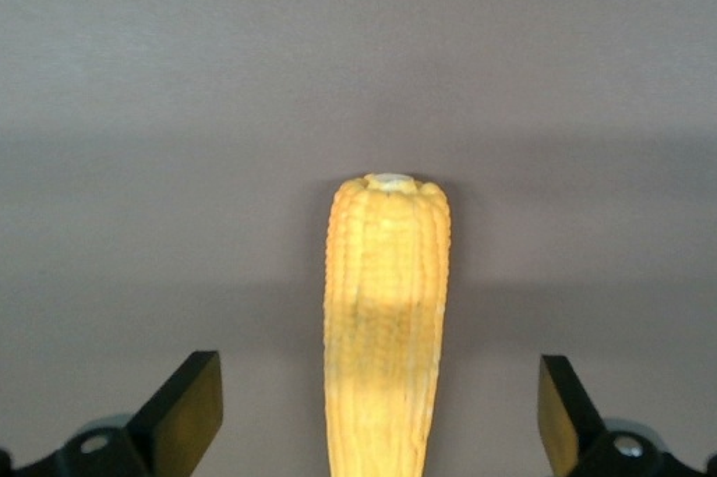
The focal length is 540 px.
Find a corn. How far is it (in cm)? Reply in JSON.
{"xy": [391, 221], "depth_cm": 20.8}
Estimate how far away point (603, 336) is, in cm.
25.9
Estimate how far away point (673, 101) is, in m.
0.243
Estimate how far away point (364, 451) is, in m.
0.222
